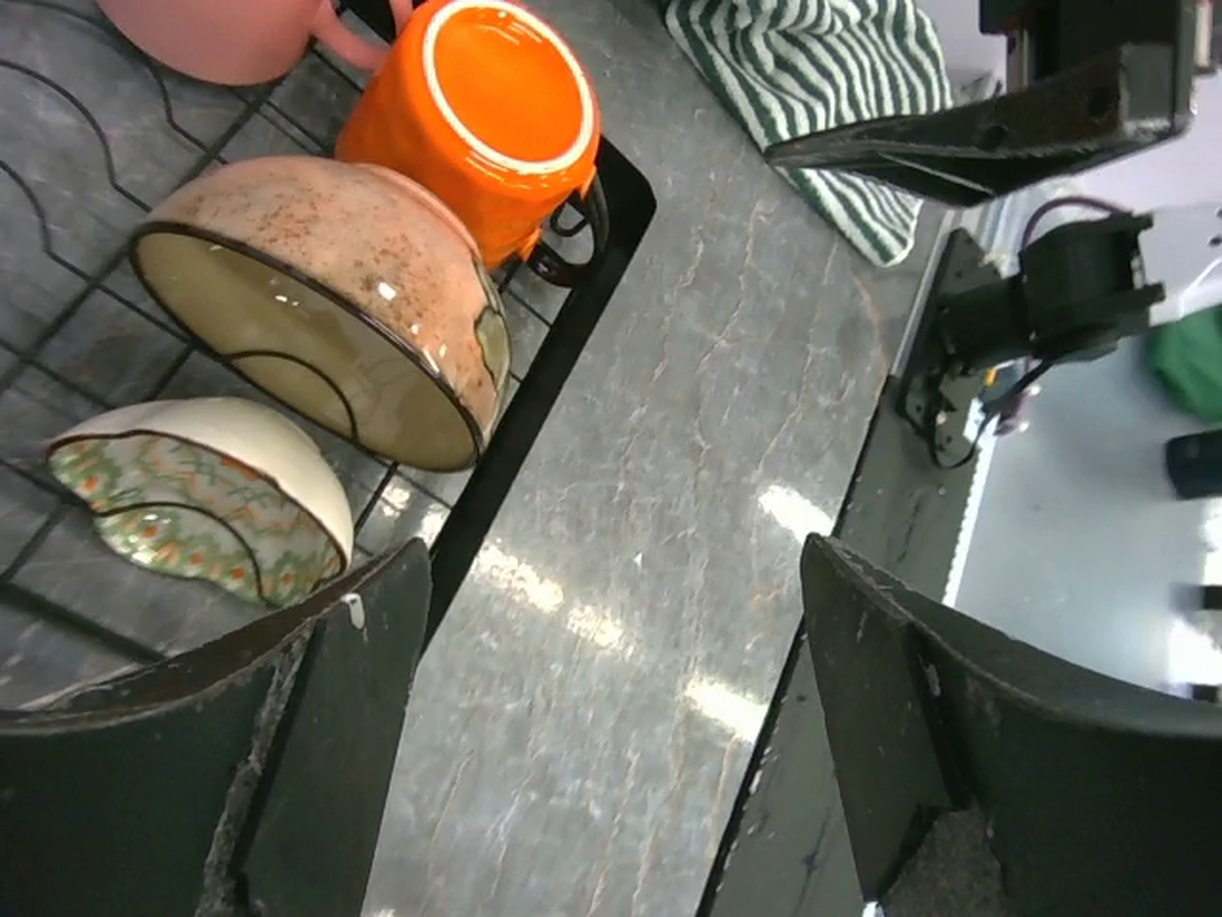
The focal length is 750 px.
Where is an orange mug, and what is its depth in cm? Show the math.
Location: (482, 106)
Edge pixels: (390, 53), (605, 209)
Size in the image = √((605 - 390)² + (209 - 53)²) = 266 px
True size ≈ 9.9 cm
Distance = focal length × true size / size in the image = 750 × 9.9 / 266 = 27.9 cm
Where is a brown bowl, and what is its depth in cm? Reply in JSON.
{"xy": [319, 272], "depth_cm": 19.9}
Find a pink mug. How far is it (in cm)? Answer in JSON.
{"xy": [231, 42], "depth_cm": 28.2}
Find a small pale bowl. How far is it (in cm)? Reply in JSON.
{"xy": [201, 488], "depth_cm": 29.3}
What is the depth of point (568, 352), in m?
0.40
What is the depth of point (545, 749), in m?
0.36
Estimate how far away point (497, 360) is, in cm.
24.6
